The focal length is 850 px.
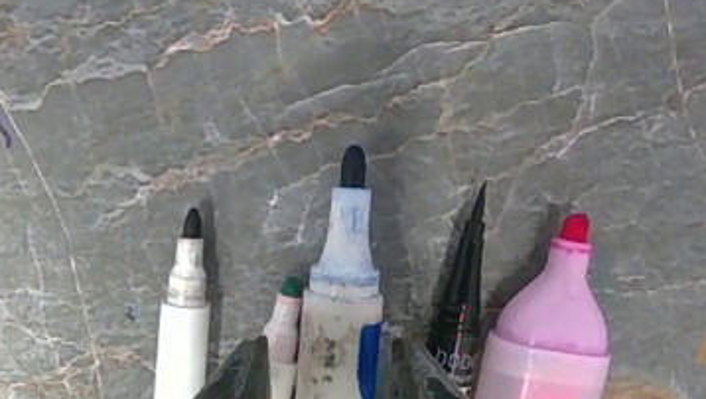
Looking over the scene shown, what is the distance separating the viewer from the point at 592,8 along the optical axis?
16.3cm

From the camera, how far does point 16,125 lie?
0.505 ft

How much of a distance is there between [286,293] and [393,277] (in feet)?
0.069

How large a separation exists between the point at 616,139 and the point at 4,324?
0.121 m

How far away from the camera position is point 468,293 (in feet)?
0.536

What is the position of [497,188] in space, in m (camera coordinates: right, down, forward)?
(0.028, -0.002, 0.164)

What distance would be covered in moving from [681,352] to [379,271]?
0.064 meters

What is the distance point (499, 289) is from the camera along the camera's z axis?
16.6cm

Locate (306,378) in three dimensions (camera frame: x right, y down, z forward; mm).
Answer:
(-8, 32, 151)

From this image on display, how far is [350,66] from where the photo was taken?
0.159m

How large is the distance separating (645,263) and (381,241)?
0.174 feet

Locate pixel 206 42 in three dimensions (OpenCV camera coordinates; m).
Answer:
(-0.027, -0.028, 0.156)

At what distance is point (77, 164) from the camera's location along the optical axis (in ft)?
0.511

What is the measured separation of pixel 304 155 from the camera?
16.0 centimetres

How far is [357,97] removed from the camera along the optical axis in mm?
160

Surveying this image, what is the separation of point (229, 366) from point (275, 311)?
0.103 feet

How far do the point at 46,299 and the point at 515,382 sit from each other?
0.089 meters

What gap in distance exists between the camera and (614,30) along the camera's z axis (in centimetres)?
16.4
